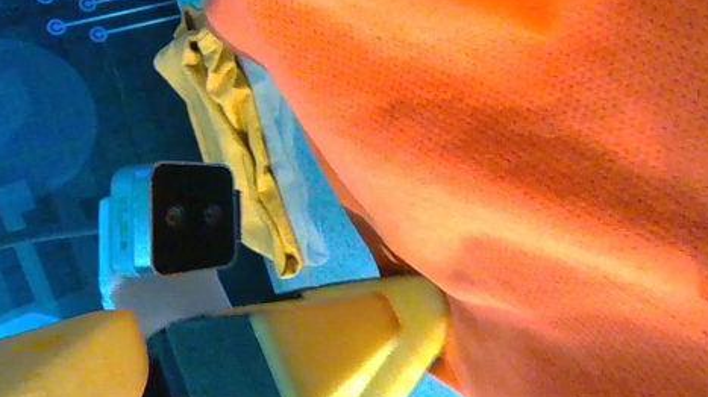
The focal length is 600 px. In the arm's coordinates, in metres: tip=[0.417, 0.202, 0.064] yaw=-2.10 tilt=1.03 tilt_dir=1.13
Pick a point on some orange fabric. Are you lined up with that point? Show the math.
Orange fabric: at (570, 0)
Going straight down, the gripper lands at: (586, 263)
Offset right in the image ~ -0.010 m
Offset up in the image ~ 0.046 m
Image right, in the arm's axes = (cos(yaw), sin(yaw)) = (cos(-2.10), sin(-2.10)) = (-0.505, -0.863)
Image up, in the arm's axes = (-sin(yaw), cos(yaw)) = (0.863, -0.505)
Move = offset right * image right + offset up * image up = -0.010 * (-0.505, -0.863) + 0.046 * (0.863, -0.505) = (0.045, -0.015) m
Target = tip + move = (0.417, 0.202) + (0.045, -0.015) = (0.462, 0.187) m
Length of the move = sqrt(0.045**2 + (-0.015)**2) = 0.047 m
Lined up (within 0.02 m)? 0.047 >= 0.02, so no
